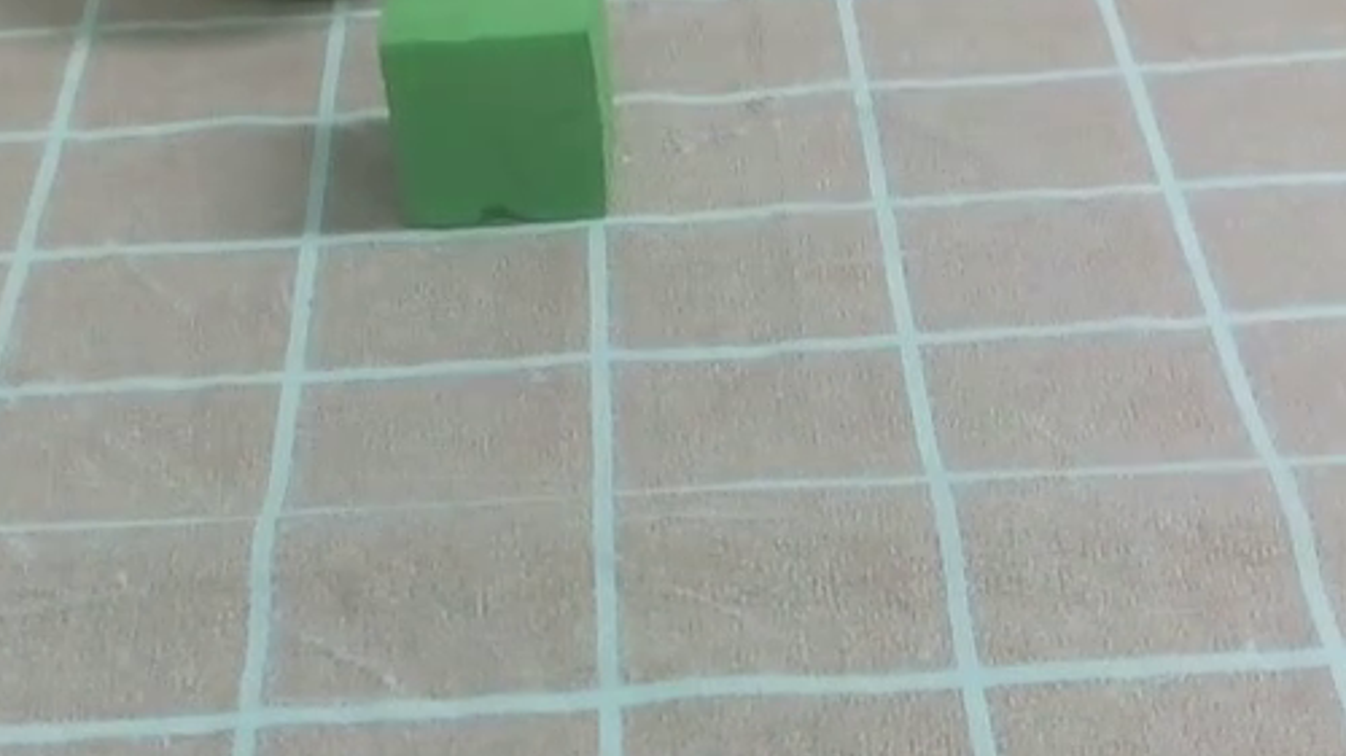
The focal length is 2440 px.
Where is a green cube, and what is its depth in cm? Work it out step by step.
Pixel: (496, 4)
Edges: (384, 87), (610, 75)
Apparent size = √((610 - 384)² + (87 - 75)²) = 226 px
Actual size ≈ 3.7 cm
Depth = focal length · actual size / apparent size = 2440 · 3.7 / 226 = 39.9 cm
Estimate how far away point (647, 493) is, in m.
0.37
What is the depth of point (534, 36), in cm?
39.8
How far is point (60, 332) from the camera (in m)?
0.41
